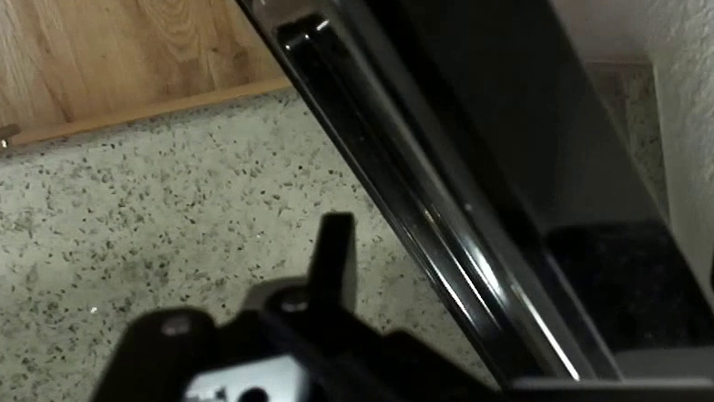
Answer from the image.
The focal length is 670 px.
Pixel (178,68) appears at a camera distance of 47.2 inches.
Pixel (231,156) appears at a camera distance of 15.1 inches.
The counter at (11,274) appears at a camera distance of 14.8 inches.
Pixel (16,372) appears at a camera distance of 15.3 inches.
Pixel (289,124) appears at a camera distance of 15.2 inches.
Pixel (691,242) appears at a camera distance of 12.6 inches.
